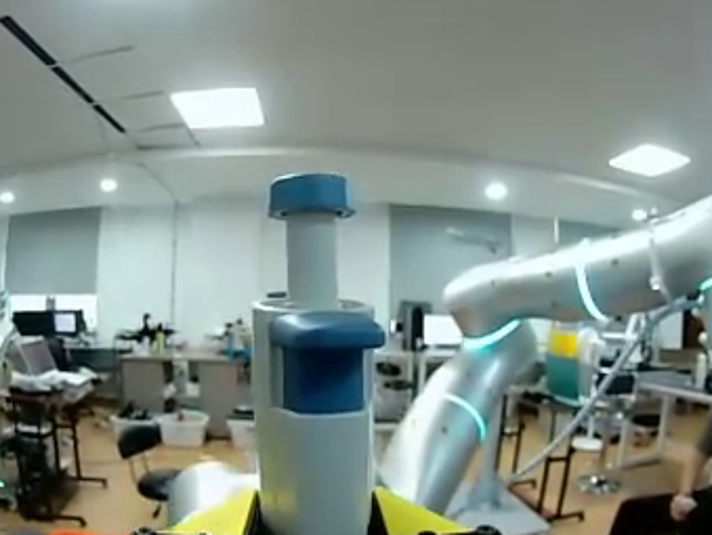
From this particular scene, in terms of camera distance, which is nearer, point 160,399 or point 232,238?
point 160,399

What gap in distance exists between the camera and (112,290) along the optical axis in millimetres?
4896

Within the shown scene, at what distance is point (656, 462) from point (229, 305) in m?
4.74

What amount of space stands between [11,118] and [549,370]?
4.12 metres

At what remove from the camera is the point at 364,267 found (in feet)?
17.88

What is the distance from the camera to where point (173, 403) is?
11.982 ft

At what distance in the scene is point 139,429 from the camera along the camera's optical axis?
74.87 inches

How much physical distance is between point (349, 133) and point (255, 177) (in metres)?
1.30

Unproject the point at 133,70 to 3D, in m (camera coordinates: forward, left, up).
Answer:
(2.311, 1.313, 1.267)

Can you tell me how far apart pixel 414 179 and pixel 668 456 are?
3673 millimetres

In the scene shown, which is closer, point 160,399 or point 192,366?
point 160,399

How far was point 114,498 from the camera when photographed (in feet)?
7.06

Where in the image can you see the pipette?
(316, 475)

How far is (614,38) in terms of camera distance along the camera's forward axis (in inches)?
75.03

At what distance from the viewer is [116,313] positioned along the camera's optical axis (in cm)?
486.7

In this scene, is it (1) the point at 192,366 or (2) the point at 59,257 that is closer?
(1) the point at 192,366

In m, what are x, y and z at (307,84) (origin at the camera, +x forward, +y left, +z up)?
(2.787, 0.293, 1.224)

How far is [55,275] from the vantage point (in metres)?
4.82
